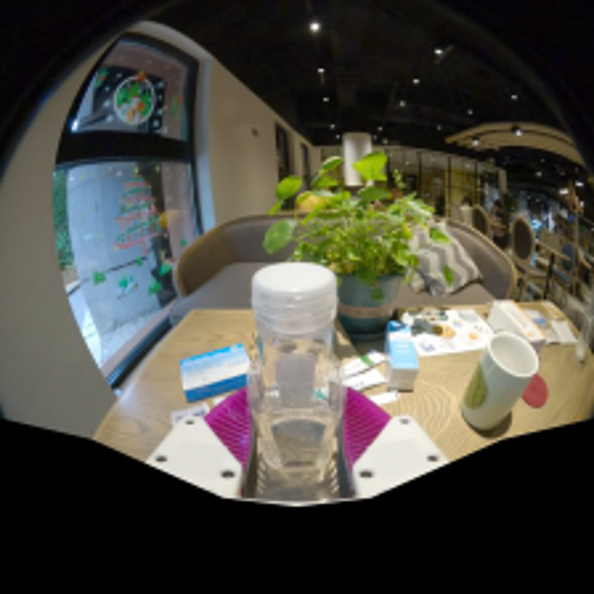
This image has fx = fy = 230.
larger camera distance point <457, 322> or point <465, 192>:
Point <465, 192>
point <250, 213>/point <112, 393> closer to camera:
Point <112, 393>
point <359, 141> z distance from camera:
406.5 cm
